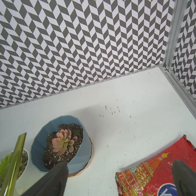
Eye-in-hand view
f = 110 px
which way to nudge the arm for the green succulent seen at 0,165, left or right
Pretty sure it's left.
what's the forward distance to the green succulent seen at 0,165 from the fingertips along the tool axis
Around 11.2 cm forward.
